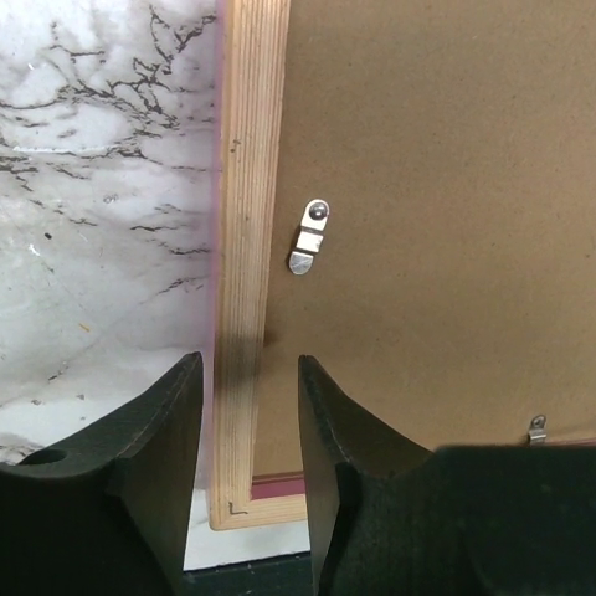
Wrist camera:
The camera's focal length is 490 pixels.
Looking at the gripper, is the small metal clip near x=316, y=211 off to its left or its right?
Right
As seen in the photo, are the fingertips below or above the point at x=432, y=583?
Above
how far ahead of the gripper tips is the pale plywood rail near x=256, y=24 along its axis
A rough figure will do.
4 cm
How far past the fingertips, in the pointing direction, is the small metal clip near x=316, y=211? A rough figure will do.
3 cm
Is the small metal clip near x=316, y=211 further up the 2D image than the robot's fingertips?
Yes
